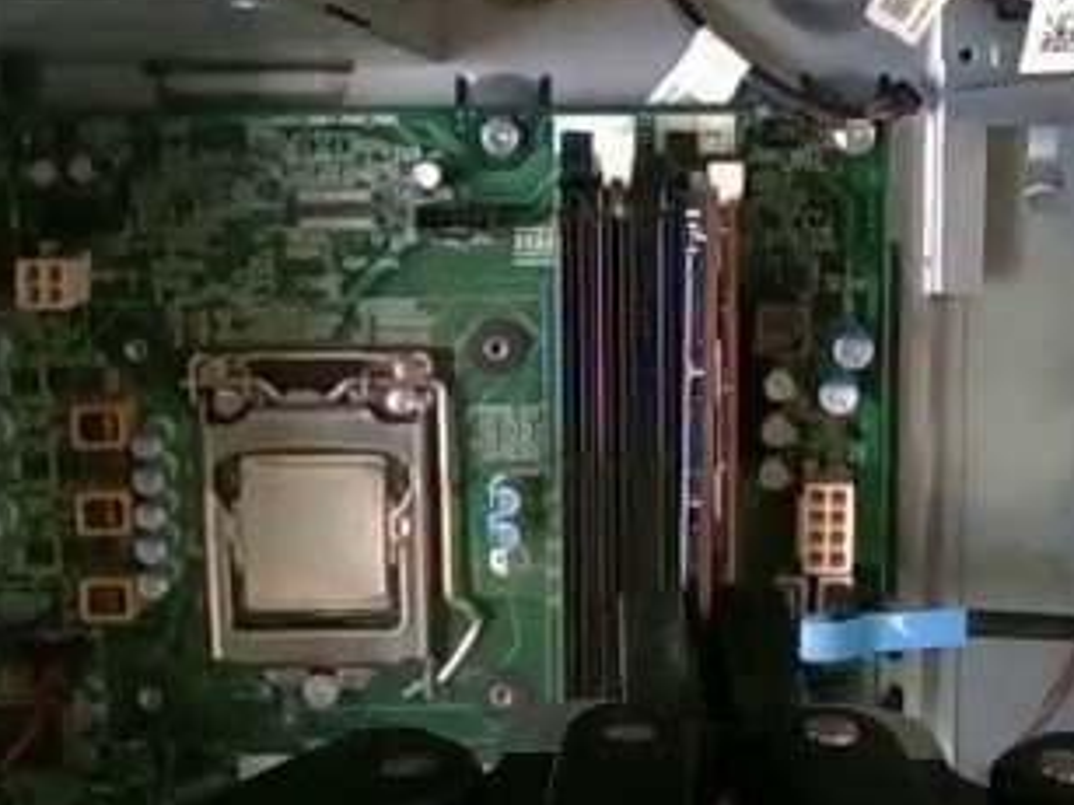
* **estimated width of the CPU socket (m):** 0.05
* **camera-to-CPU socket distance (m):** 0.28
